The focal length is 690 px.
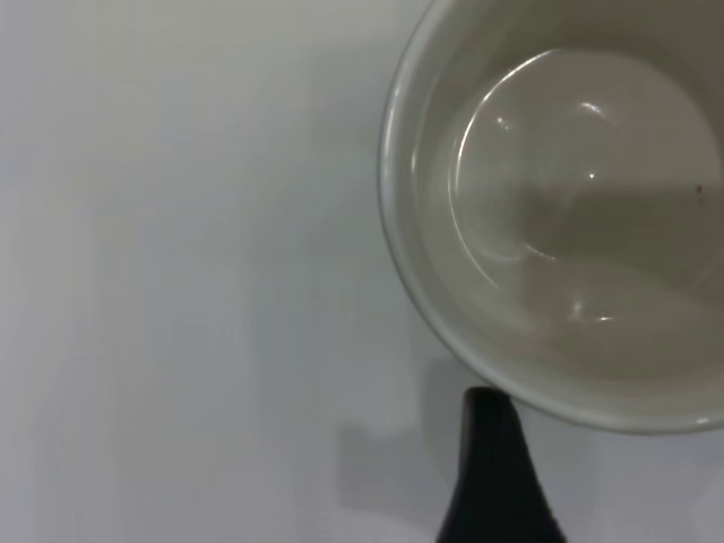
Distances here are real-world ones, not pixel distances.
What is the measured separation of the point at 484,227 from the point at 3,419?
17.6 cm

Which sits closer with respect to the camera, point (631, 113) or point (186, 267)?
point (631, 113)

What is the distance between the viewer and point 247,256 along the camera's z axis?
219 mm

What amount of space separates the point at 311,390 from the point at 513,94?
10.7cm

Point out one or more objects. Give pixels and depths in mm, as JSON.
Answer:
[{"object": "empty cup", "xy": [566, 226], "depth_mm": 195}]

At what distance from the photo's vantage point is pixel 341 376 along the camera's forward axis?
0.22m

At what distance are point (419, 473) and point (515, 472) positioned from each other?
0.12 m

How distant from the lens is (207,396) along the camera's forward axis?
0.742 ft

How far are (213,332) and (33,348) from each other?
0.07 metres

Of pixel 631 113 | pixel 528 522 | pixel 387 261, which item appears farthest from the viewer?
pixel 387 261

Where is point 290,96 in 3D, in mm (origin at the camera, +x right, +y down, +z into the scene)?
(-24, -56, 211)

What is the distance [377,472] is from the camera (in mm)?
217

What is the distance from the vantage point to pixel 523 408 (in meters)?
0.21

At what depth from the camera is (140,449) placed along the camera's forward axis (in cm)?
23.3

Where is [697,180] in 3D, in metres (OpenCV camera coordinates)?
(0.088, -0.027, 0.188)

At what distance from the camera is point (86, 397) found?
23.5cm

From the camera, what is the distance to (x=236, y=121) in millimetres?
216

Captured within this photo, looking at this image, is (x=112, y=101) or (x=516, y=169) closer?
(x=516, y=169)
